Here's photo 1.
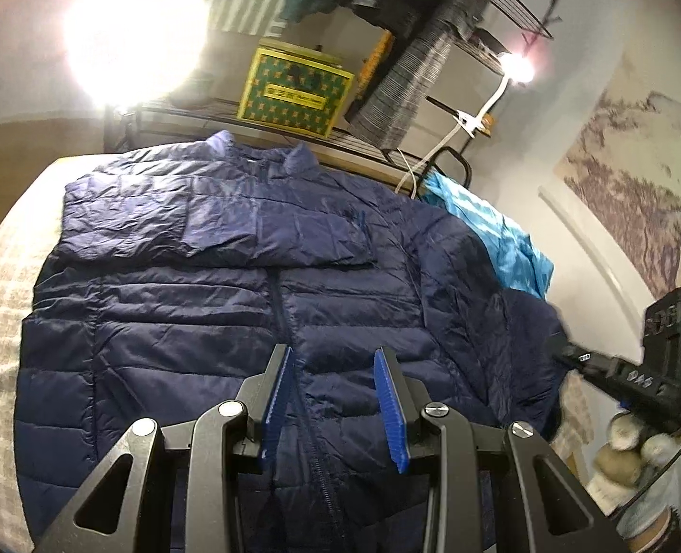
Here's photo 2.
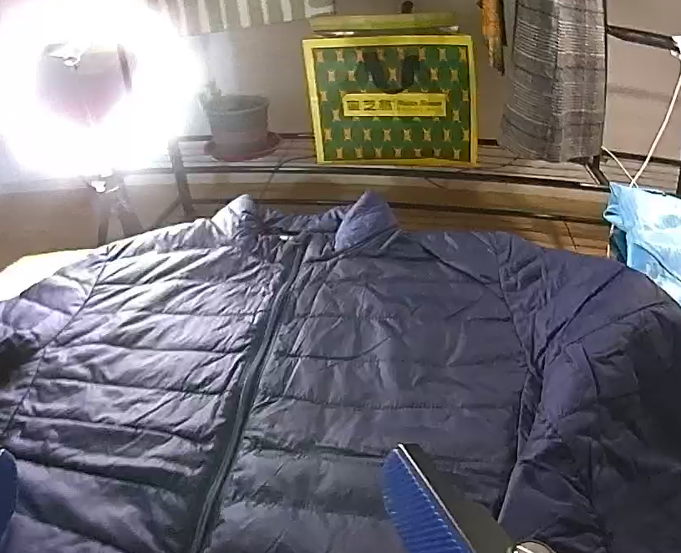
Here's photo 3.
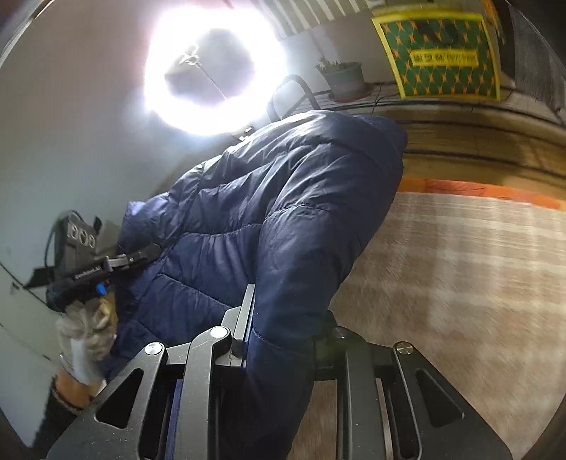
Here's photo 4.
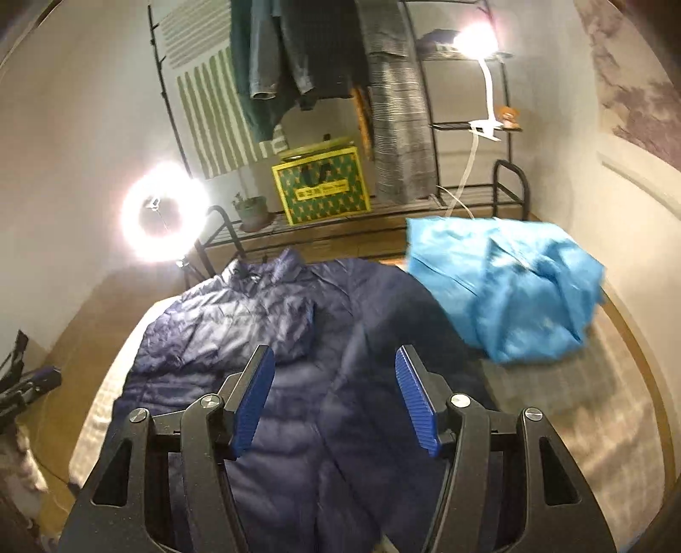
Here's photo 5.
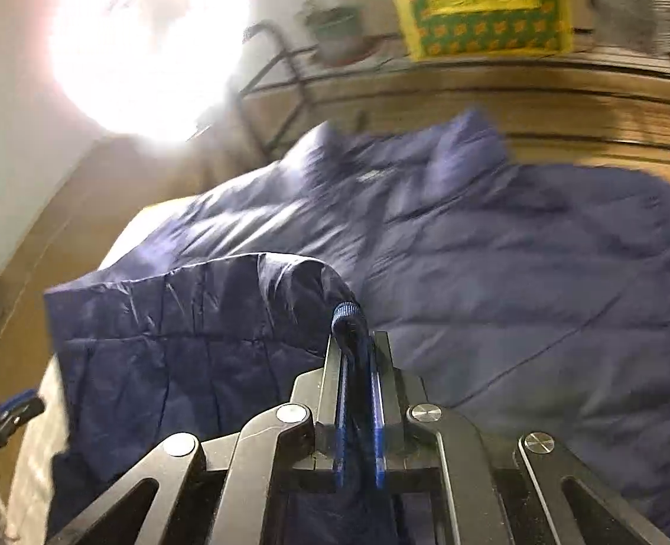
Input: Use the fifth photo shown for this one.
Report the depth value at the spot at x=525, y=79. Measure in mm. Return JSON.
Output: {"result_mm": 849}
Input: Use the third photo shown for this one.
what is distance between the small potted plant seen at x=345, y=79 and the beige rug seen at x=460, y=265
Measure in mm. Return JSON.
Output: {"result_mm": 761}
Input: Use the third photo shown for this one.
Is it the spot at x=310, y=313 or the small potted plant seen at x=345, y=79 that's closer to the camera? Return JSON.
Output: {"result": "spot at x=310, y=313"}
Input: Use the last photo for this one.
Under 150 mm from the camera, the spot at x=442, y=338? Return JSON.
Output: {"result": false}
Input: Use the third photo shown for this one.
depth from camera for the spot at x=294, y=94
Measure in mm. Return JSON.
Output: {"result_mm": 865}
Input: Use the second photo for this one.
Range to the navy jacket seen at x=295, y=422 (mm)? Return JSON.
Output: {"result_mm": 371}
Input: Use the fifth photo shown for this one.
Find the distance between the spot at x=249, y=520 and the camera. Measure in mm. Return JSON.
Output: {"result_mm": 50}
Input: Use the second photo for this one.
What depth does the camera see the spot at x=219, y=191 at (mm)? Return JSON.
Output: {"result_mm": 1414}
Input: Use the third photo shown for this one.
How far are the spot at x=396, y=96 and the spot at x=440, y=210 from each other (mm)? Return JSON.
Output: {"result_mm": 598}
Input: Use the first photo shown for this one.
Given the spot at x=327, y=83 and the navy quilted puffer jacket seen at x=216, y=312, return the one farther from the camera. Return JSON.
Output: {"result": "spot at x=327, y=83"}
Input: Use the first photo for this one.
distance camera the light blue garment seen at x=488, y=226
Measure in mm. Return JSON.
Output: {"result_mm": 533}
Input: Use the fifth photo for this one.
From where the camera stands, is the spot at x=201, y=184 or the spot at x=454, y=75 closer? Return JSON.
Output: {"result": "spot at x=454, y=75"}
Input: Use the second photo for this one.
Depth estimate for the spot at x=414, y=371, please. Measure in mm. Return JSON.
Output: {"result_mm": 415}
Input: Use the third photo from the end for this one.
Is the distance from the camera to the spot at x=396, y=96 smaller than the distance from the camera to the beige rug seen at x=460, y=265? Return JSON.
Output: {"result": false}
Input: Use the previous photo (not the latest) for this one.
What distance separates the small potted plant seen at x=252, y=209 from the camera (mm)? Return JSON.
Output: {"result_mm": 1116}
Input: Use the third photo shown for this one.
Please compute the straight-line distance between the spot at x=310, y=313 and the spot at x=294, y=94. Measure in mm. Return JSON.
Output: {"result_mm": 1048}
